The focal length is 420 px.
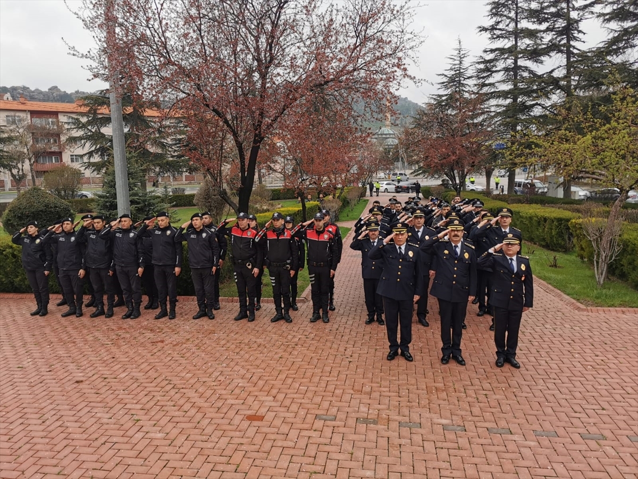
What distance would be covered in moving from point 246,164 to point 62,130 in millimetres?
43917

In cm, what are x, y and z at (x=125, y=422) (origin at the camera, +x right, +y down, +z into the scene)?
(-211, 200, 460)

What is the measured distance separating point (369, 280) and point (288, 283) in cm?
148

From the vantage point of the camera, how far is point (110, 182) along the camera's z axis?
1504 centimetres

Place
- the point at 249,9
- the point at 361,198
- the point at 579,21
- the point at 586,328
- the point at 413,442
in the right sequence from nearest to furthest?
the point at 413,442, the point at 586,328, the point at 249,9, the point at 579,21, the point at 361,198

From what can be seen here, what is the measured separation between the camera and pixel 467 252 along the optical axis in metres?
6.00

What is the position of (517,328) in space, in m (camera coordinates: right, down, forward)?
(2.68, 1.20, 5.68)

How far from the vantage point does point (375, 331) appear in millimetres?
7188

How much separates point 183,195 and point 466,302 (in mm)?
32822

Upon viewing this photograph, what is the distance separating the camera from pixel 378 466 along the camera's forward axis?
149 inches

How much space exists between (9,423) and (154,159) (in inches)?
1199

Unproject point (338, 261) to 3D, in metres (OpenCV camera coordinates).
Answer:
(0.37, 0.42, 7.93)

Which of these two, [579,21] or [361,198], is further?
[361,198]

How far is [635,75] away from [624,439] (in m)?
24.0

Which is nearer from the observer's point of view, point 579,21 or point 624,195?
point 624,195

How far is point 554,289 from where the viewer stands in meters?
9.48

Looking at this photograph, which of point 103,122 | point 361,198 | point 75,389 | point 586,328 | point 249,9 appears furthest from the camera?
point 361,198

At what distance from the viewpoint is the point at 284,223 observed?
7.82 metres

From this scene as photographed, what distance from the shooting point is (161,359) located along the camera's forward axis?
20.5 feet

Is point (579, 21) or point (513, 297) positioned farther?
point (579, 21)

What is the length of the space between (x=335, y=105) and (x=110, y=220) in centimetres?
935

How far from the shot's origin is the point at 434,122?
1093 inches

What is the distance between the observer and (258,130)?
9.66 m
